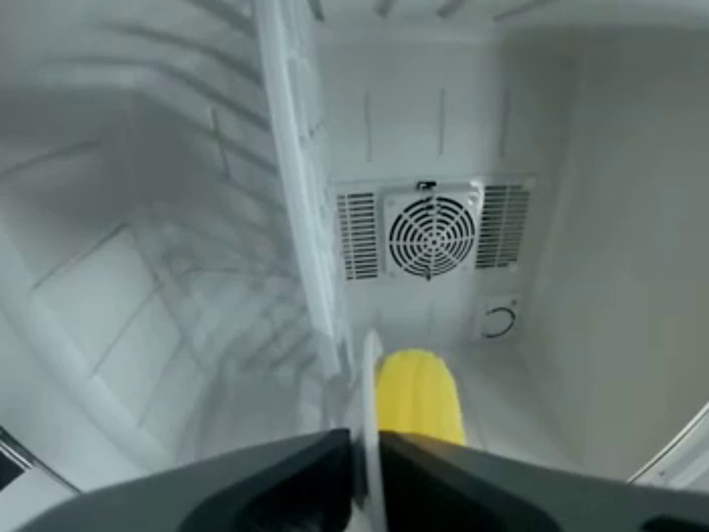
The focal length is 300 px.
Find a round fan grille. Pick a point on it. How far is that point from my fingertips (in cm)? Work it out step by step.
Where the fingertips would meet: at (390, 424), depth ~ 11.0 cm
Round fan grille: at (433, 235), depth ~ 26.3 cm
Forward = object depth - fingertip depth = 26.3 - 11.0 = 15.3 cm
Right of the fingertips ~ 4.8 cm
Down from the fingertips ~ -9.6 cm
Straight-line distance = sqrt(forward**2 + right**2 + down**2) = sqrt(15.3**2 + 4.8**2 + (-9.6)**2) = 18.7 cm
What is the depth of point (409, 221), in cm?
25.9
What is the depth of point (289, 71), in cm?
6.5
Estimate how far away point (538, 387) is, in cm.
32.0
